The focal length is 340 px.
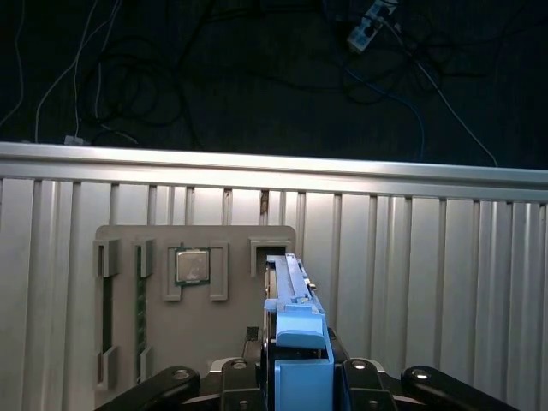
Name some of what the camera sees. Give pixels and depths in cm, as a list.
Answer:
- grey parts tray (193,343): 35.2 cm
- disk (290,283): 17.1 cm

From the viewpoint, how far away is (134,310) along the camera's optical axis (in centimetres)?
33.0

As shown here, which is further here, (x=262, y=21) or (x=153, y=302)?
(x=262, y=21)

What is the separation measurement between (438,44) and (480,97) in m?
0.252

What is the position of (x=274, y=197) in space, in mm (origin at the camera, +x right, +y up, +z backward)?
(0, 14, -369)

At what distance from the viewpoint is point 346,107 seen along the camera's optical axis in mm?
1226

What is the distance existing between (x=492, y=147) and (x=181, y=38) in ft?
3.963

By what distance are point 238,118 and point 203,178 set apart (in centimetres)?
88.7

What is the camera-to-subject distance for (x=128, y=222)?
1.177 feet

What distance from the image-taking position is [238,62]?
1.202m

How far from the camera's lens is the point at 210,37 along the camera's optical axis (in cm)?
119.7

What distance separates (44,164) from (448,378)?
40.2cm

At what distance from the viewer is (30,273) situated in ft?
1.155

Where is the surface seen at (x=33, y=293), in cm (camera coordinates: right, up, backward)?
(-25.2, -8.7, -35.2)

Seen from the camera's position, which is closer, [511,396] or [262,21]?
[511,396]

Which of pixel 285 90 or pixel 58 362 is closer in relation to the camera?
pixel 58 362

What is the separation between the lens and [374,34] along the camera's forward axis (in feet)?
3.983

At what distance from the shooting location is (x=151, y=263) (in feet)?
1.135
